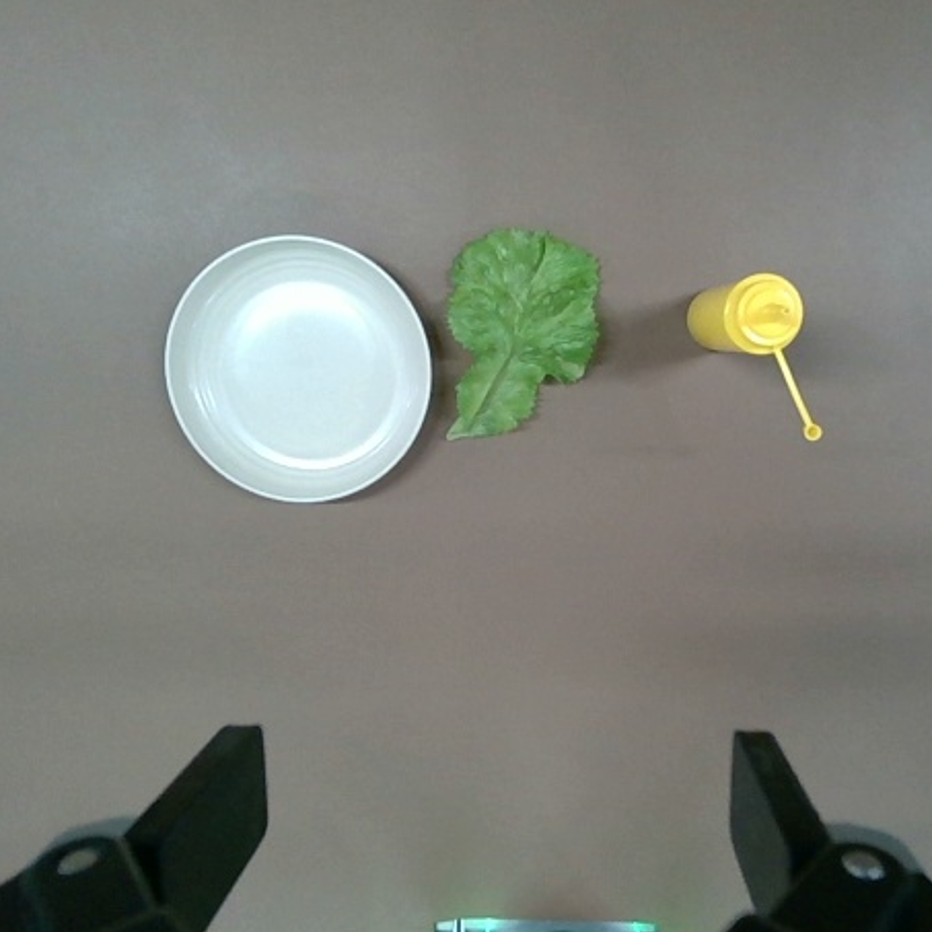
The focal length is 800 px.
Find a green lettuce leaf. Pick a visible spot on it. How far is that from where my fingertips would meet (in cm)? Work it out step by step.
Where the fingertips would meet: at (505, 749), depth: about 16.4 cm
Green lettuce leaf: at (523, 282), depth: about 58.7 cm
Ahead = object depth - fingertip depth = 58.7 - 16.4 = 42.3 cm
Right of the fingertips: about -1.5 cm
Down from the fingertips: about -19.0 cm
Total distance = sqrt(ahead^2 + right^2 + down^2) = sqrt(42.3^2 + (-1.5)^2 + (-19.0)^2) = 46.4 cm
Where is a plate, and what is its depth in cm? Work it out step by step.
Pixel: (295, 344)
Edges: (165, 368), (428, 368)
Size in pixels = 428 - 165 = 263 px
Physical size: about 20.1 cm
Depth = focal length * physical size / size in pixels = 800 * 20.1 / 263 = 61.1 cm
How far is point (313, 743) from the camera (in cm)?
66.6
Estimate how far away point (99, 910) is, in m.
0.095
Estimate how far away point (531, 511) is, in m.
0.636
